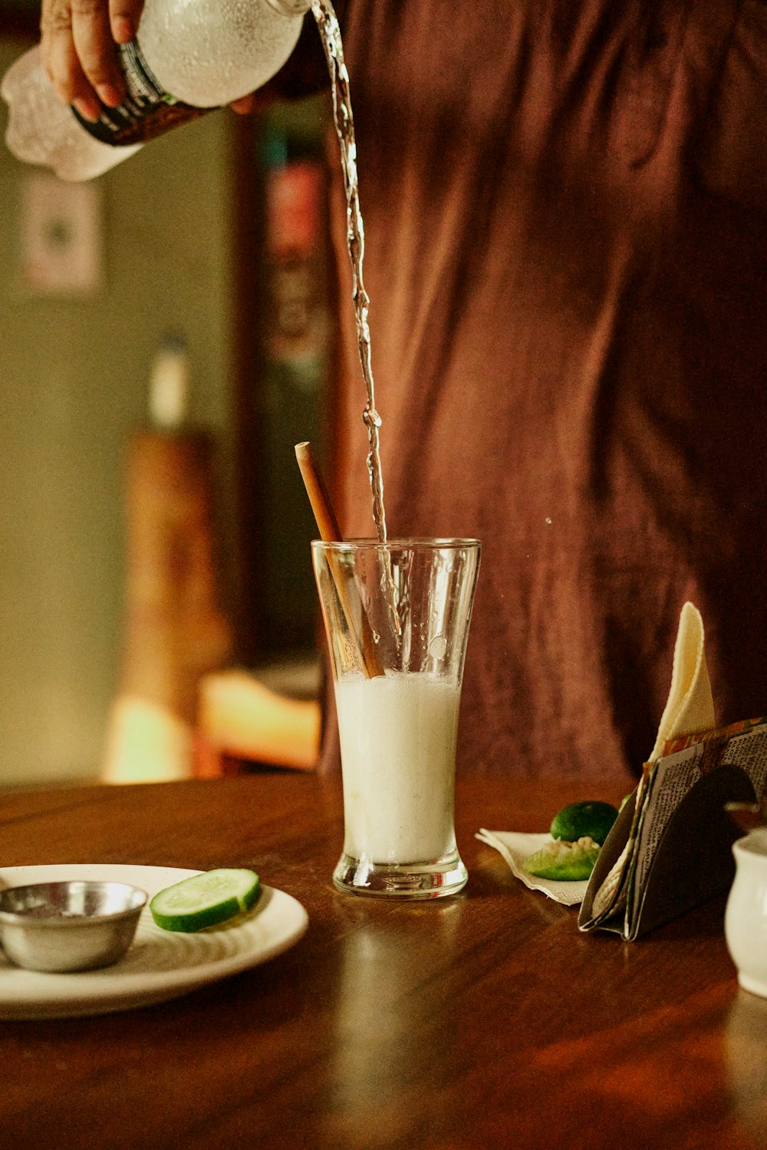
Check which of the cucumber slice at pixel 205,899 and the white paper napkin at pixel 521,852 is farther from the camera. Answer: white paper napkin
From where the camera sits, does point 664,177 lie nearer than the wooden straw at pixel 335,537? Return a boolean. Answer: false
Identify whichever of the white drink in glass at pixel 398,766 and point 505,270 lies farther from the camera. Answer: point 505,270
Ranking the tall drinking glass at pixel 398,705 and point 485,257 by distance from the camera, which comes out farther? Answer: point 485,257
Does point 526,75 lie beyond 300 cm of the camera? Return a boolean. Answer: false
